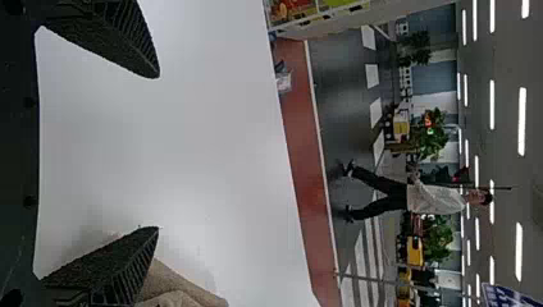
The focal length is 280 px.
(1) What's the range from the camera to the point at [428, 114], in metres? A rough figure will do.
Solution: about 9.55 m
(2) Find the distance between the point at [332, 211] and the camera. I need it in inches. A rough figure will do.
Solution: about 145 in
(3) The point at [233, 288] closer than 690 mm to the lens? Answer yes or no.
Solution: yes
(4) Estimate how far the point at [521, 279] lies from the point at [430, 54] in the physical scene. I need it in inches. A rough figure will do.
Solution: about 382 in
